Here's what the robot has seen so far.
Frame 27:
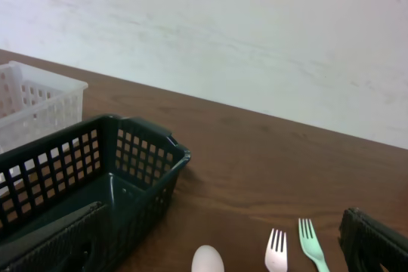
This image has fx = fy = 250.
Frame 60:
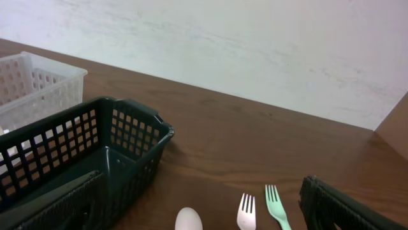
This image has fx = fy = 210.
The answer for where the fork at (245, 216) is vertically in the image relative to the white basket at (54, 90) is down.
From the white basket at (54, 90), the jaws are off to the right as seen in the photo.
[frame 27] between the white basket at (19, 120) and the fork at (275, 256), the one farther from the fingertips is the white basket.
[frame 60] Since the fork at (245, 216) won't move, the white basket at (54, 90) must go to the right in the image to meet it.
